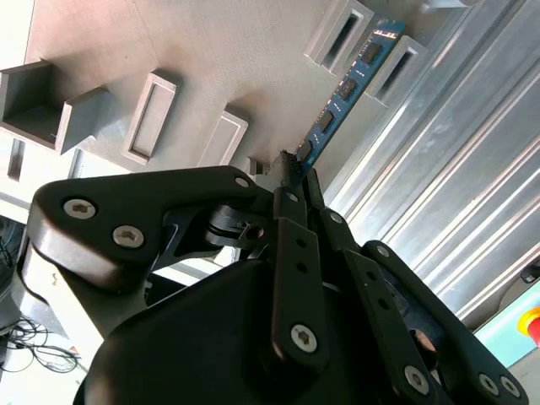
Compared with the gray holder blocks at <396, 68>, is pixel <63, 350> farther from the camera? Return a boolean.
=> true
